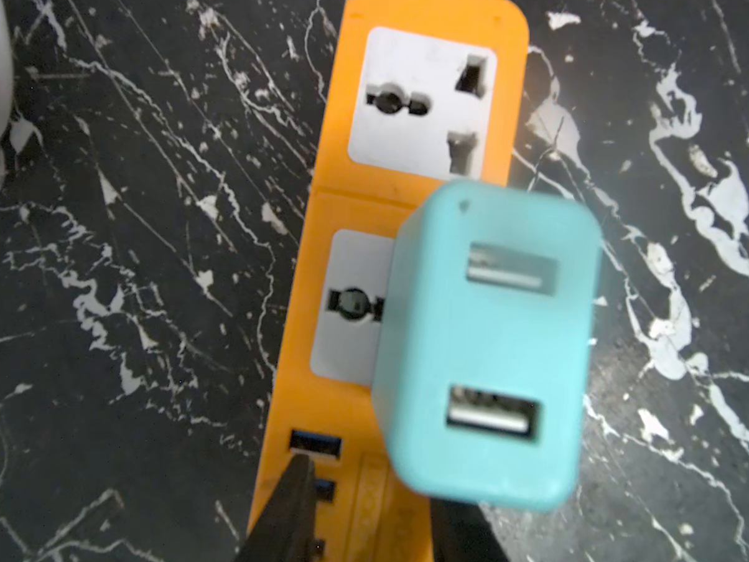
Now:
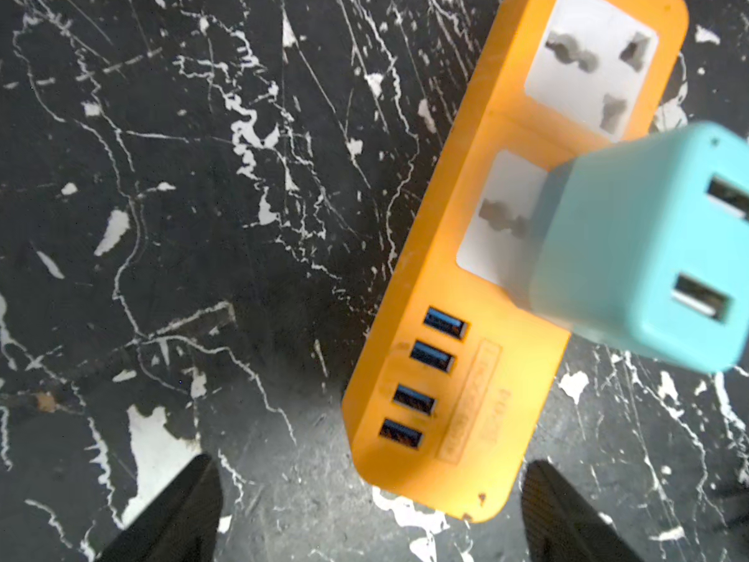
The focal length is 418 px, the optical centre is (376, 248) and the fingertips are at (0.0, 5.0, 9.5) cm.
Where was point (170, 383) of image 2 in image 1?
out of view
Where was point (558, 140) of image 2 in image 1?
[400, 200]
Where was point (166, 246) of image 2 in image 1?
[35, 450]
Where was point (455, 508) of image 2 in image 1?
out of view
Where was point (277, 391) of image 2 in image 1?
out of view
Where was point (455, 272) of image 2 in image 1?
[313, 383]
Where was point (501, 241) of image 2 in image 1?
[361, 331]
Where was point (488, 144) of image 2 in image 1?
[319, 229]
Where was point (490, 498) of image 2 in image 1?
out of view
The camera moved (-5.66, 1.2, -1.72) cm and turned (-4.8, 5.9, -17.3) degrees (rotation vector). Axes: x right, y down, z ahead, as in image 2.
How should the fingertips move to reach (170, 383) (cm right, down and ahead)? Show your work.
Same point in image 1: out of view, so can't triangulate
Depth ≈ 13.2 cm
Right of the camera ≈ -6.5 cm
Down from the camera ≈ 4.0 cm
From the fingertips = (right, down, depth) - fingertips = (-6.5, 4.0, 13.2) - (0.0, 5.0, 9.5) = (-6.5, -1.0, 3.7) cm
Would the fingertips close on that exact spot? no
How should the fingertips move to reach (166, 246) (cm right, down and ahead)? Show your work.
Same point in image 1: (35, 450)
Lens distortion: small
Without the rotation = (35, 450) rotated by (4.8, -5.9, 17.3) degrees = (-77, 304)
Shift in x = -77 - 166 = -243 px
Pixels from centre = -77 - 376 = -453 px
Depth = (focal length · move right - pixels from centre · move ahead) / shift = (418 · (-5.66) - (-453) · (-1.72)) / (-243) = (-2365.88 - 779.16) / (-243) = -3145.04 / (-243) = 12.9 cm
Right of the camera = (x - centre x) · depth / focal length = (166 - 376) · 12.9 / 418 = -6.5 cm
Down from the camera = (y - centre y) · depth / focal length = (246 - 248) · 12.9 / 418 = -0.1 cm
From the fingertips = (right, down, depth) - fingertips = (-6.5, -0.1, 12.9) - (0.0, 5.0, 9.5) = (-6.5, -5.1, 3.4) cm
Would the fingertips close on that exact spot? no
